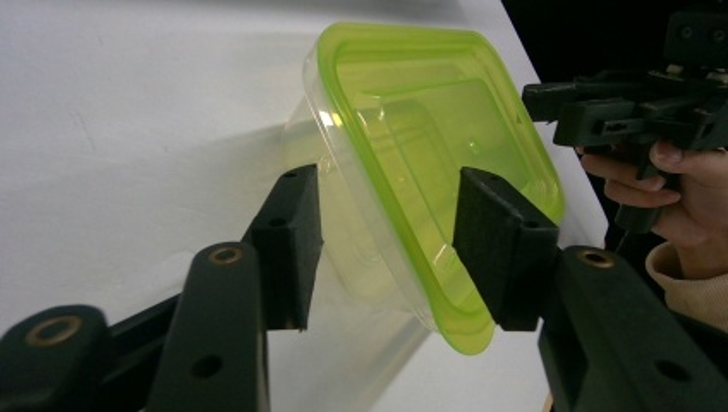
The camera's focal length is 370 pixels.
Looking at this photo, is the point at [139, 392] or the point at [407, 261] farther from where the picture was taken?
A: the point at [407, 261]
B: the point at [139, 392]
A: the point at [407, 261]
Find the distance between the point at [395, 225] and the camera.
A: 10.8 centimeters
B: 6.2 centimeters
A: 10.8 centimeters
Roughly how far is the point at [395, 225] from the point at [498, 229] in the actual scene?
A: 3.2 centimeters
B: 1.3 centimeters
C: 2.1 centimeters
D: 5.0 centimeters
A: 3.2 centimeters
